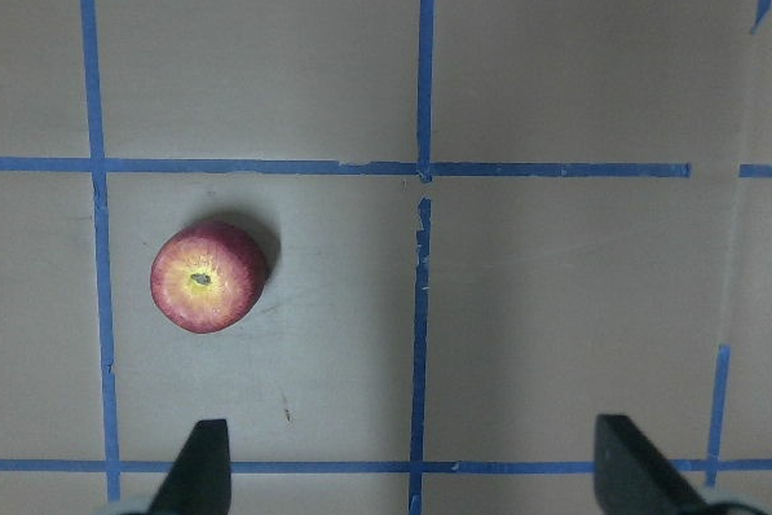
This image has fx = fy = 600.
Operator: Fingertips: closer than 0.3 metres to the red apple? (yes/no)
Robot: Yes
